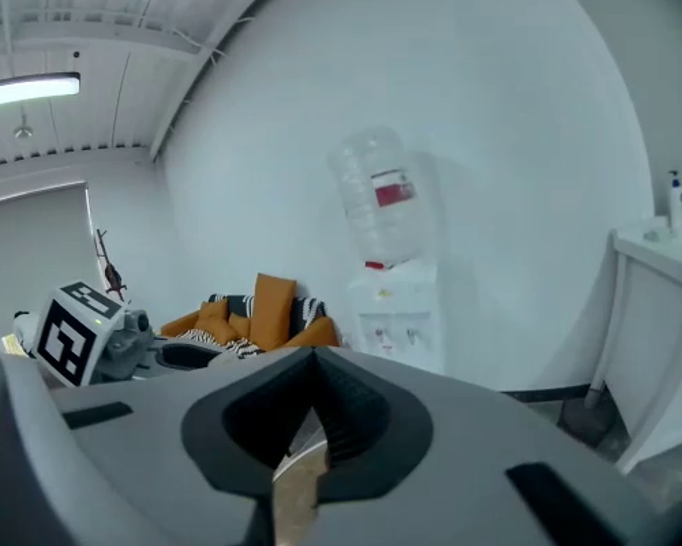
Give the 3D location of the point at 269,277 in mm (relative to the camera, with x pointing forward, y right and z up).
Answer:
(1373, -493, -39)

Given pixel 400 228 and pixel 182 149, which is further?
pixel 182 149

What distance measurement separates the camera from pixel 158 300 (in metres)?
2.069

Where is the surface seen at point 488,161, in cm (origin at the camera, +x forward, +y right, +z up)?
(62.8, 56.8, 39.7)

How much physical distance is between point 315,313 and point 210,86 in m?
2.102

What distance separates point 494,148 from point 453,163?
0.169 m

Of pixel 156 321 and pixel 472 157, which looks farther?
pixel 156 321

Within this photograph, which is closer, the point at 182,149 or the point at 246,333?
the point at 246,333

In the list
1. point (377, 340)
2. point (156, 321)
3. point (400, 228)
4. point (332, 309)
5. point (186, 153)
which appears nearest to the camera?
point (400, 228)

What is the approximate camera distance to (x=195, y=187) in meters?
1.661

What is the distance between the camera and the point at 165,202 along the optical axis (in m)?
2.151

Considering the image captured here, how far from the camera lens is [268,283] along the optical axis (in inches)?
53.51

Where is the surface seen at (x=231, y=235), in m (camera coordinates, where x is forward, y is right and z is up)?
(1.539, -0.906, 0.299)

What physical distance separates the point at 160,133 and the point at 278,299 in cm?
258.3

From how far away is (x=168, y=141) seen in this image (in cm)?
179.3

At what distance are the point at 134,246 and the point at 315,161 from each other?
8.573ft

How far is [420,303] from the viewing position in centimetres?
62.8

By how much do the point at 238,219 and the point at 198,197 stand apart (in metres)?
0.745

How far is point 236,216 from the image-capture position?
1429mm

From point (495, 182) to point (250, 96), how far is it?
59.83 inches

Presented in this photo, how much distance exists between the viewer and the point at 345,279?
111.4cm

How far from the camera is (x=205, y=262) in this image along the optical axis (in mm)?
1936

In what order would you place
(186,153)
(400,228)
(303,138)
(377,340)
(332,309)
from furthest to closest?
(186,153) → (332,309) → (303,138) → (377,340) → (400,228)
